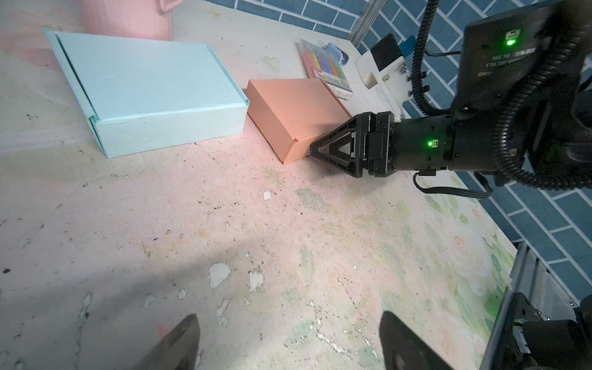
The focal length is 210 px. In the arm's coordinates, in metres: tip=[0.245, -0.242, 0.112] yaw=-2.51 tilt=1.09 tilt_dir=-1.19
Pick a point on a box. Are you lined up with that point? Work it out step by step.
Box: at (288, 105)
Going straight down, the gripper lands at: (231, 334)
Error right in the image ≈ 0.034 m
Error up in the image ≈ 0.253 m
Image right, in the arm's axes = (cos(yaw), sin(yaw)) = (cos(-2.51), sin(-2.51)) = (-0.807, -0.590)
Image up, in the arm's axes = (-sin(yaw), cos(yaw)) = (0.590, -0.807)
Move = error right * image right + error up * image up = 0.034 * (-0.807, -0.590) + 0.253 * (0.590, -0.807) = (0.122, -0.224) m
Goal = tip + move = (0.245, -0.242) + (0.122, -0.224) = (0.367, -0.466) m
Length of the move = sqrt(0.122^2 + (-0.224)^2) = 0.255 m
Lined up (within 0.02 m)? 0.255 >= 0.02, so no
